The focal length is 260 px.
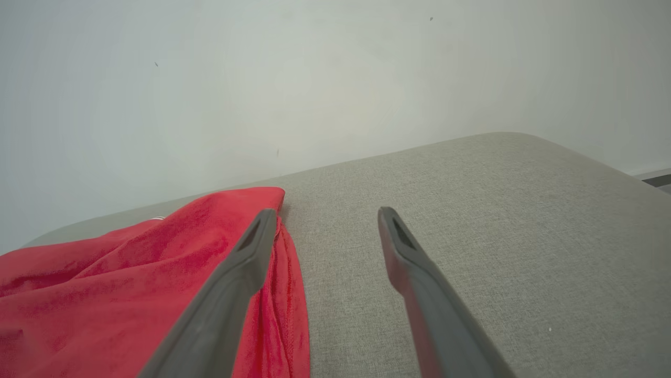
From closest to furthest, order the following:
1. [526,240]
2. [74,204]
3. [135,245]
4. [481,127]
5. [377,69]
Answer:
[526,240]
[135,245]
[377,69]
[481,127]
[74,204]

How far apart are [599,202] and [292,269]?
0.314m

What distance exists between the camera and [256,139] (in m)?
0.608

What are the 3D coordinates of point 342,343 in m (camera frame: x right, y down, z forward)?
(0.003, 0.096, 0.183)

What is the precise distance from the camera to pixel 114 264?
248 mm

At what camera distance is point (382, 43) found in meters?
0.522

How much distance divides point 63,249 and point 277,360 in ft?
0.898

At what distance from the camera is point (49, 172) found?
634 millimetres

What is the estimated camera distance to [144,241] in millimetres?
256

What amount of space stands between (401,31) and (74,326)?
65.8cm

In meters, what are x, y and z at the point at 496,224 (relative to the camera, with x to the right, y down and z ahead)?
(0.156, 0.015, 0.251)

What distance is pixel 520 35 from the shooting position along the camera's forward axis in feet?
1.691

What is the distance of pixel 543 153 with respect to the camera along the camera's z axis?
362mm

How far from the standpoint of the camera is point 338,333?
190 millimetres

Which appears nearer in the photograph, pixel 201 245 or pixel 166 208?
pixel 201 245

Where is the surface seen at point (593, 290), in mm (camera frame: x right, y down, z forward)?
(187, 59, 180)

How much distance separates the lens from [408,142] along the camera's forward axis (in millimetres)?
615

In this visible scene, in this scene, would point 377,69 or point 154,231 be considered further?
point 377,69

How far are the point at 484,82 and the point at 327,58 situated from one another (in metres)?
0.344

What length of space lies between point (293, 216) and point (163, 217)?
0.236m

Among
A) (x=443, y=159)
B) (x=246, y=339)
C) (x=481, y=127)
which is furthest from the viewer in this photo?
(x=481, y=127)

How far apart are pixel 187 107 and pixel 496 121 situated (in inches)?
27.89

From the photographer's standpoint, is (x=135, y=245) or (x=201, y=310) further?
(x=135, y=245)
